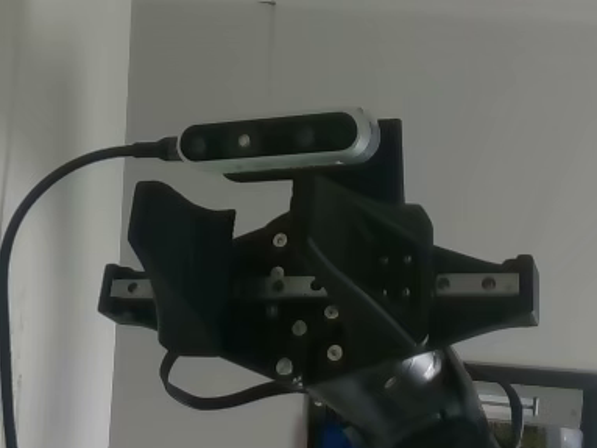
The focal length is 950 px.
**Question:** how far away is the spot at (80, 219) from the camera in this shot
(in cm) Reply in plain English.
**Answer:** Roughly 57.3 cm.

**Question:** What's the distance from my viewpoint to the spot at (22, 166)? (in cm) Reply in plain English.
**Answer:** Roughly 46.0 cm from the viewpoint.

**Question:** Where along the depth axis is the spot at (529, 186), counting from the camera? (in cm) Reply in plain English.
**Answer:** Maybe 82.6 cm.

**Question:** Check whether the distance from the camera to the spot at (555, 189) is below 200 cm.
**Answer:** yes

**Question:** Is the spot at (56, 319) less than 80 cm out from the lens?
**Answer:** yes

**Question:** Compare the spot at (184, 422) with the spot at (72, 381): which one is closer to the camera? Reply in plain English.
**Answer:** The spot at (72, 381), I think.

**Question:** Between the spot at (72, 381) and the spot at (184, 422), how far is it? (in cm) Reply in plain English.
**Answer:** About 24.4 cm apart.

